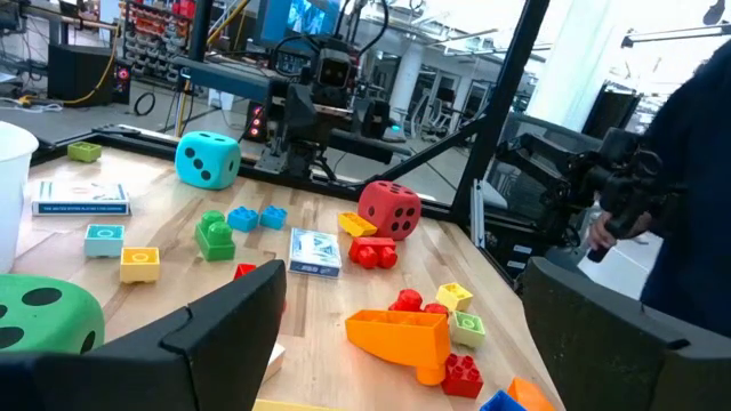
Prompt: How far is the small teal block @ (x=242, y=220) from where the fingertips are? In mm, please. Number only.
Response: 440

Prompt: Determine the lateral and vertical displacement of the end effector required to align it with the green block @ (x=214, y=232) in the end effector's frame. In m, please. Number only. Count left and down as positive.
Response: 0.187, 0.113

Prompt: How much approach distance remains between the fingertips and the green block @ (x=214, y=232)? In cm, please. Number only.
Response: 28.9

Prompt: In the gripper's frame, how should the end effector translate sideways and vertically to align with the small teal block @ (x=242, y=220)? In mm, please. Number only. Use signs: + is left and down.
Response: 185, 134

